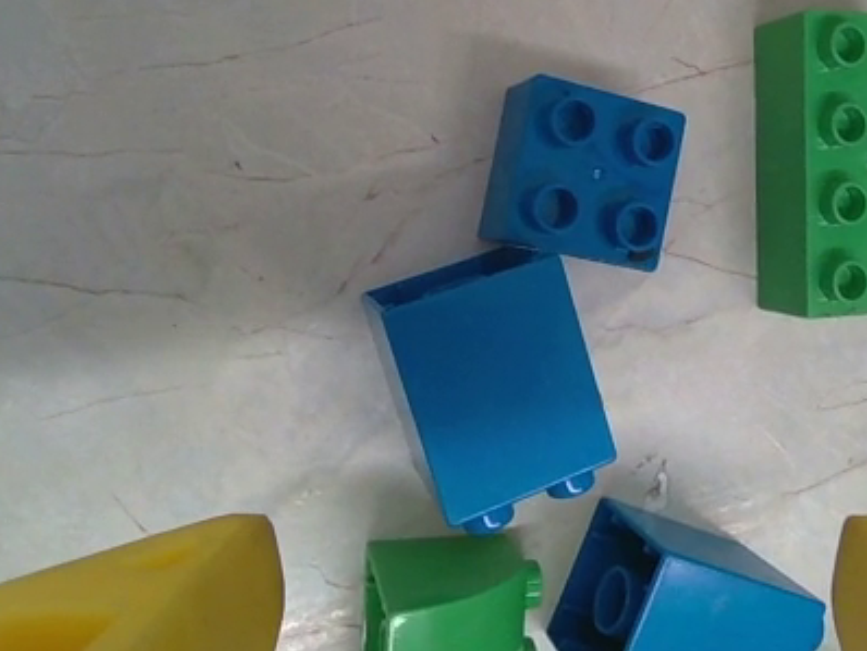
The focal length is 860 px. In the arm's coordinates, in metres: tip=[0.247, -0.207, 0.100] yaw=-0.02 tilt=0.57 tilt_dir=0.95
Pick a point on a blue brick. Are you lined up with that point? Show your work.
Blue brick: at (682, 634)
Going straight down, the gripper lands at: (449, 457)
Error right in the picture ≈ 0.044 m
Error up in the picture ≈ -0.036 m
Picture right, in the arm's axes = (cos(yaw), sin(yaw)) = (cos(-0.02), sin(-0.02)) = (1.000, -0.020)
Picture up, in the arm's axes = (-sin(yaw), cos(yaw)) = (0.020, 1.000)
Move = error right * picture right + error up * picture up = 0.044 * (1.000, -0.020) + (-0.036) * (0.020, 1.000) = (0.043, -0.037) m
Target = tip + move = (0.247, -0.207) + (0.043, -0.037) = (0.290, -0.244) m
Distance to move = sqrt(0.043^2 + (-0.037)^2) = 0.057 m
Lined up (within 0.02 m)? 0.057 >= 0.02, so no
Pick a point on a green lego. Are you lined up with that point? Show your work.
Green lego: at (837, 75)
Going straight down, the gripper lands at: (449, 457)
Error right in the picture ≈ 0.085 m
Error up in the picture ≈ 0.071 m
Picture right, in the arm's axes = (cos(yaw), sin(yaw)) = (cos(-0.02), sin(-0.02)) = (1.000, -0.020)
Picture up, in the arm's axes = (-sin(yaw), cos(yaw)) = (0.020, 1.000)
Move = error right * picture right + error up * picture up = 0.085 * (1.000, -0.020) + 0.071 * (0.020, 1.000) = (0.086, 0.069) m
Target = tip + move = (0.247, -0.207) + (0.086, 0.069) = (0.333, -0.138) m
Distance to move = sqrt(0.086^2 + 0.069^2) = 0.110 m
Lined up (within 0.02 m)? 0.110 >= 0.02, so no
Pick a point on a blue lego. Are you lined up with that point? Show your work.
Blue lego: at (580, 183)
Going straight down, the gripper lands at: (449, 457)
Error right in the picture ≈ 0.028 m
Error up in the picture ≈ 0.047 m
Picture right, in the arm's axes = (cos(yaw), sin(yaw)) = (cos(-0.02), sin(-0.02)) = (1.000, -0.020)
Picture up, in the arm's axes = (-sin(yaw), cos(yaw)) = (0.020, 1.000)
Move = error right * picture right + error up * picture up = 0.028 * (1.000, -0.020) + 0.047 * (0.020, 1.000) = (0.029, 0.046) m
Target = tip + move = (0.247, -0.207) + (0.029, 0.046) = (0.276, -0.161) m
Distance to move = sqrt(0.029^2 + 0.046^2) = 0.054 m
Lined up (within 0.02 m)? 0.054 >= 0.02, so no
